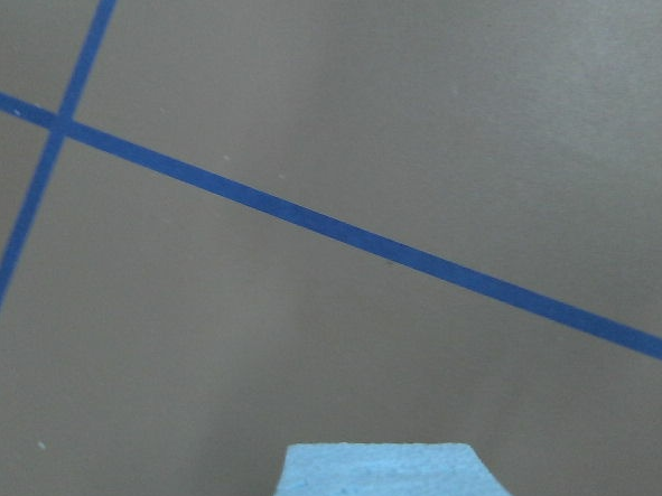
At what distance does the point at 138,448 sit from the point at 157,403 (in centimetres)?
2.5

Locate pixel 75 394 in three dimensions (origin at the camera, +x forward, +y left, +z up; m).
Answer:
(0.278, 0.136, -0.078)

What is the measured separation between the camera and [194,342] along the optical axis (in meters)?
0.27

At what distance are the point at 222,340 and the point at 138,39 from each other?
17.3 centimetres

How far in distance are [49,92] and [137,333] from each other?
145 millimetres

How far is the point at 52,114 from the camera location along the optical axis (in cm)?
29.0

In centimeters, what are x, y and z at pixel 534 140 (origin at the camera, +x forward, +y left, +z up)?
(25.9, -10.3, 5.4)

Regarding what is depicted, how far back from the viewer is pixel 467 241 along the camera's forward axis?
26.0 cm

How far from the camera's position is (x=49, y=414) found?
27.9cm

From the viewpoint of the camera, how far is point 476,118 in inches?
10.36

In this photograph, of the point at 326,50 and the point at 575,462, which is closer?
the point at 575,462

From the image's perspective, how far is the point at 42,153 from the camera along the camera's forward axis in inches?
11.41

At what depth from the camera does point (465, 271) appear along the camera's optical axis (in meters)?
0.26

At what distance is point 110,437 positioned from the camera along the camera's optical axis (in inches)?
10.79

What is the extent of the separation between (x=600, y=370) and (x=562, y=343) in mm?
22

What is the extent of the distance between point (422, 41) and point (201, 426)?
0.758 ft

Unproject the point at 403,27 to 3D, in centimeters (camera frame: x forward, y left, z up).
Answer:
(27.0, -3.8, 11.7)

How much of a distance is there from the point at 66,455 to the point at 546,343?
0.25m

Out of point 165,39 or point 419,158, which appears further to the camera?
point 165,39

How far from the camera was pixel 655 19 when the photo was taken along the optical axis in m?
0.26
